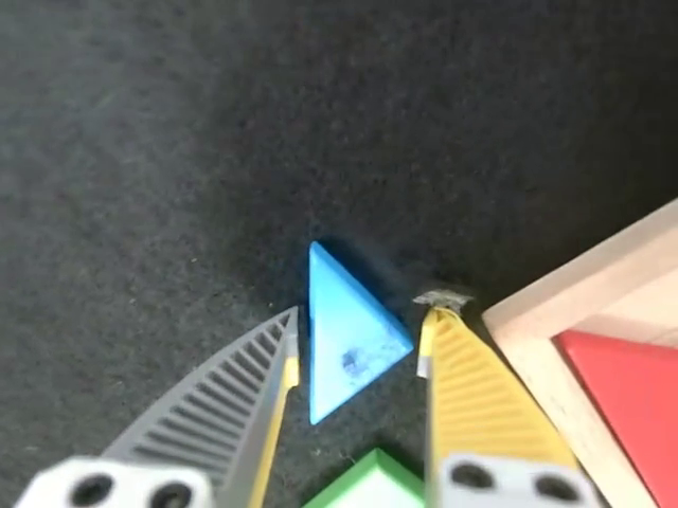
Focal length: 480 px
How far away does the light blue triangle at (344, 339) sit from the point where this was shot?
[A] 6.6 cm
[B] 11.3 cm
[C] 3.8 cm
B

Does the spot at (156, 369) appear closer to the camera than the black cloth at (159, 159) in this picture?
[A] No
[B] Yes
A

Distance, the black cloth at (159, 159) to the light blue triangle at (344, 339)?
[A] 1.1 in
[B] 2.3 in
B

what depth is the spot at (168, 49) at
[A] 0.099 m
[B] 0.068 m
A

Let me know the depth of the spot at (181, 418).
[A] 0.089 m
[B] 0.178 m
A

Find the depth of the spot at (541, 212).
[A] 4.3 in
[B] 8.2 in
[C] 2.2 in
A

